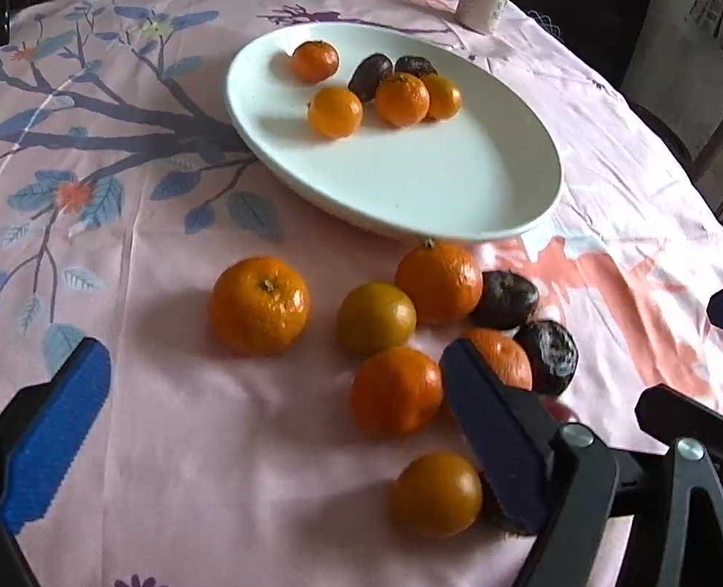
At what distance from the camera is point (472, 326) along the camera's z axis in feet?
0.79

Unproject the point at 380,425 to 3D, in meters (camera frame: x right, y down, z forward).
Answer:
(0.009, 0.054, 0.179)

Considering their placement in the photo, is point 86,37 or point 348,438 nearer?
point 348,438

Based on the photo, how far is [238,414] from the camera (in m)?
0.19

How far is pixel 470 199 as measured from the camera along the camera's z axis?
0.979ft

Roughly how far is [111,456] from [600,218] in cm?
37.4

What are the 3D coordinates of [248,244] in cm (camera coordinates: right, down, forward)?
(-6.0, -2.6, 23.6)

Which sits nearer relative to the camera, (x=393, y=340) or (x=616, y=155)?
(x=393, y=340)

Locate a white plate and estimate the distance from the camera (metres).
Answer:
(420, 185), 0.294 metres

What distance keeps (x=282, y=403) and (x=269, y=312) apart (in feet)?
0.14

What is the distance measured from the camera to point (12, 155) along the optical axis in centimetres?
22.5

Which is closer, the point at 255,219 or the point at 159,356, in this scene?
the point at 159,356

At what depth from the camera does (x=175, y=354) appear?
19.1 cm

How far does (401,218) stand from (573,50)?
143.8 centimetres

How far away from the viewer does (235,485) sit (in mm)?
168

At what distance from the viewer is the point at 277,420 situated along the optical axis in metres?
0.19

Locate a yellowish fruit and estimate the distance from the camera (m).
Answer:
(376,320), 0.198 m

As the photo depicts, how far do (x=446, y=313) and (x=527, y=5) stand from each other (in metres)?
1.35

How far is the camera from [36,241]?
0.20m
